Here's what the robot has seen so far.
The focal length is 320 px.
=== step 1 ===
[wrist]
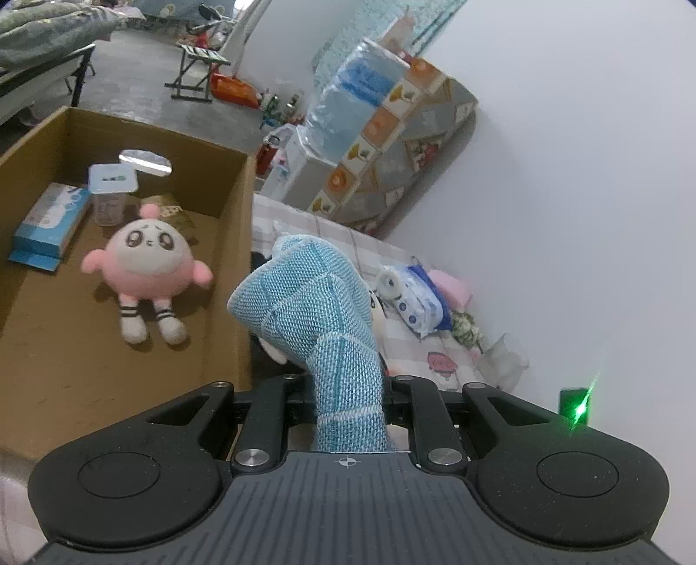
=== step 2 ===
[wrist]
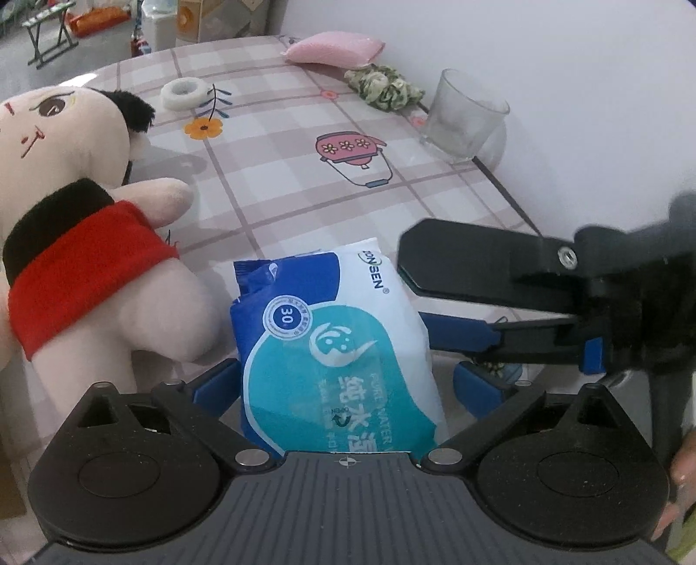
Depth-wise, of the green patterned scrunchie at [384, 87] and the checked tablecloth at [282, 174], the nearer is the checked tablecloth.
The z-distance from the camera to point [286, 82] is 0.296 meters.
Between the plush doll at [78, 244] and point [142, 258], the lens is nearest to the plush doll at [78, 244].
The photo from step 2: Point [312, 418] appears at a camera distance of 0.098 meters.
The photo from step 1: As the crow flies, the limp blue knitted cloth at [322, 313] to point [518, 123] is 0.756 meters.
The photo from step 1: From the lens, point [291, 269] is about 0.125 meters away.
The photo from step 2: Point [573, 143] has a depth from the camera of 0.235 meters.
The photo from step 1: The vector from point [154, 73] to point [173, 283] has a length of 2.239 meters.
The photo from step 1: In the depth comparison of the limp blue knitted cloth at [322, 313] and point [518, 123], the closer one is the limp blue knitted cloth at [322, 313].
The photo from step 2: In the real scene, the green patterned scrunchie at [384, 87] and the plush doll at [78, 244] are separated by 0.309 meters, point to point.
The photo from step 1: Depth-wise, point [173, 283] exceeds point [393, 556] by 0.235 meters.
